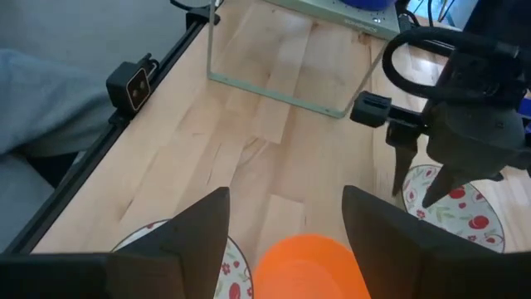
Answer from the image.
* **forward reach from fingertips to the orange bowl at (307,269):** 12 cm
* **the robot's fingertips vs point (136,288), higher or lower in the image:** higher
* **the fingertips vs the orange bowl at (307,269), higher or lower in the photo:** higher
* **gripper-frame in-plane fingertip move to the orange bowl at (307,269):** 4 cm to the right, then 16 cm down
